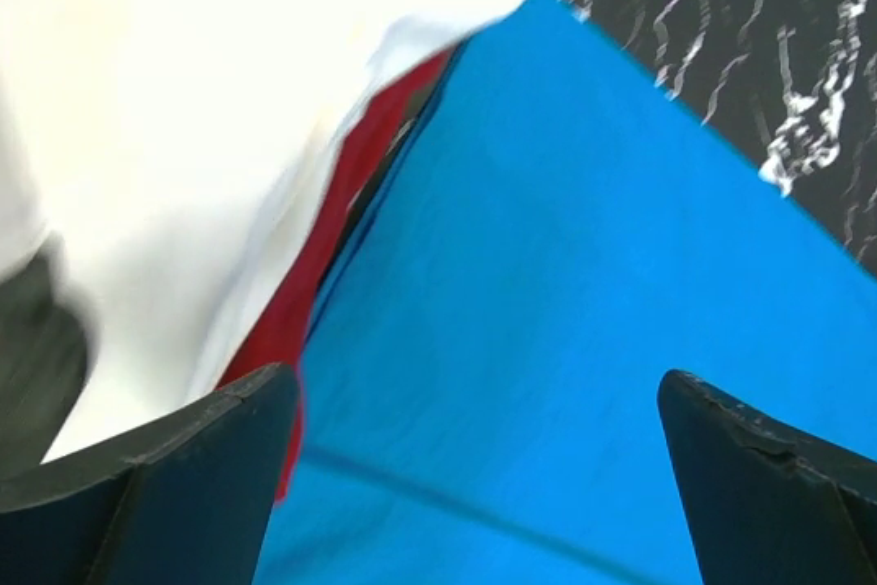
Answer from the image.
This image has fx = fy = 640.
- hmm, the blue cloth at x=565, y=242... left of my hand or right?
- right
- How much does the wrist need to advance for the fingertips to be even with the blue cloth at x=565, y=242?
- 14.9 centimeters
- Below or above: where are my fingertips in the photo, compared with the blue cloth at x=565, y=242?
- below
